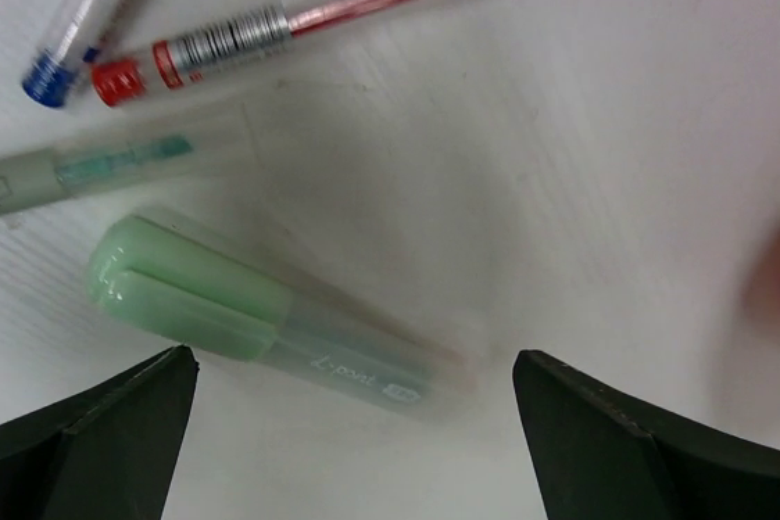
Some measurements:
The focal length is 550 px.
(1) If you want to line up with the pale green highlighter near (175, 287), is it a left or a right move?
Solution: left
